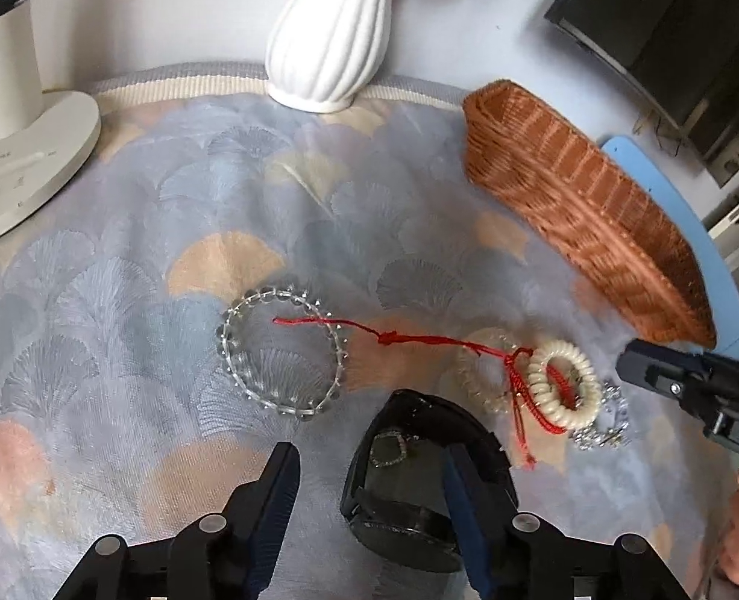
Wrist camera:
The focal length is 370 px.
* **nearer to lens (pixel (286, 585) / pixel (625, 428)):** pixel (286, 585)
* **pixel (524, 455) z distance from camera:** 17 centimeters
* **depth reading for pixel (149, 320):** 14 centimeters
